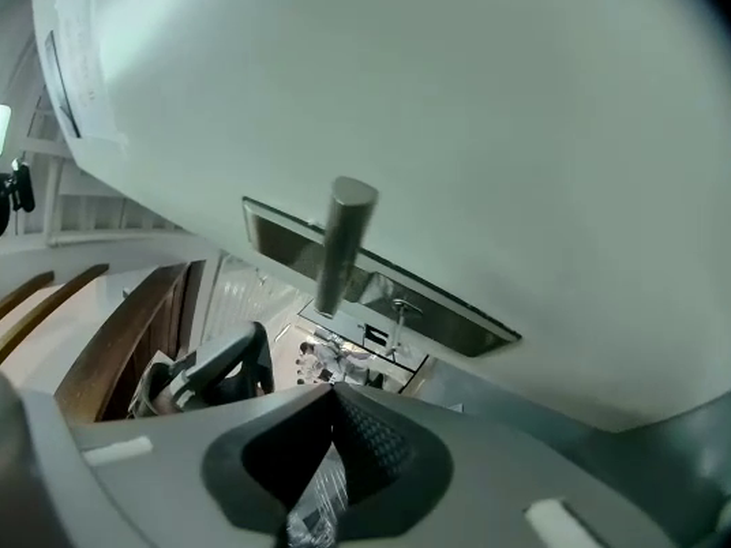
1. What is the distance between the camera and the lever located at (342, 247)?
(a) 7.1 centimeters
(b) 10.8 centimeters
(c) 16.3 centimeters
b
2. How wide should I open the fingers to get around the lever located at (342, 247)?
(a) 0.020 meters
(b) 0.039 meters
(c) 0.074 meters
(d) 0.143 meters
a
